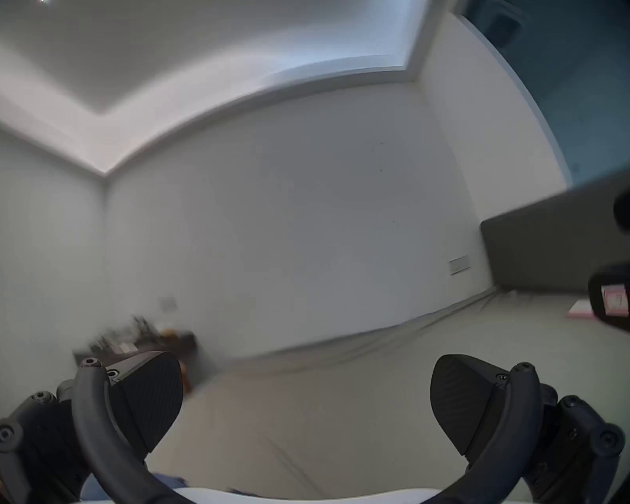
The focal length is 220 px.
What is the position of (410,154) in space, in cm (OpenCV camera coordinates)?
(71.7, -71.7, 147.6)

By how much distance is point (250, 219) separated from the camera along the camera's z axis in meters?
1.500

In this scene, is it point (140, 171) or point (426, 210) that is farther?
point (140, 171)

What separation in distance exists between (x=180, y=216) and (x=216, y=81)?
1.207 meters

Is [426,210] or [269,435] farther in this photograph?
[426,210]

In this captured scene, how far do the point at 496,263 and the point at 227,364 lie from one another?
206.5 centimetres

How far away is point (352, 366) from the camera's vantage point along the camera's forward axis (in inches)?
37.42

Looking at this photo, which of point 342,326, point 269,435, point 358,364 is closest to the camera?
point 269,435

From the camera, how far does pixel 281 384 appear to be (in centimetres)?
92.6

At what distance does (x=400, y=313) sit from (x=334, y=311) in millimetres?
445

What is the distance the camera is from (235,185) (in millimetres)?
1525

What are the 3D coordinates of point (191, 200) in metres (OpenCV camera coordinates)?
(-0.955, -0.396, 1.541)

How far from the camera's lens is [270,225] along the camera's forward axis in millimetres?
1489

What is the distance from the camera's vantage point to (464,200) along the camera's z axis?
1.423 metres

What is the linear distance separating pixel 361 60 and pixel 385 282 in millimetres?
1831

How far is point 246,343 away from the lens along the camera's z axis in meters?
1.445

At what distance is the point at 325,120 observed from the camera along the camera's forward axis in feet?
5.026

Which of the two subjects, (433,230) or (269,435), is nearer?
(269,435)

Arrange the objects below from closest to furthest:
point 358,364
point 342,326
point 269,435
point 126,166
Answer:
point 269,435
point 358,364
point 342,326
point 126,166

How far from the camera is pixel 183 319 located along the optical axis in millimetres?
1490

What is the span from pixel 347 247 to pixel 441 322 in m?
0.745

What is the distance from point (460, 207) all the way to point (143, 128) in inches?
112.29

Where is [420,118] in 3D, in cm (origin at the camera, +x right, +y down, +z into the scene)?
(86.8, -107.7, 149.5)
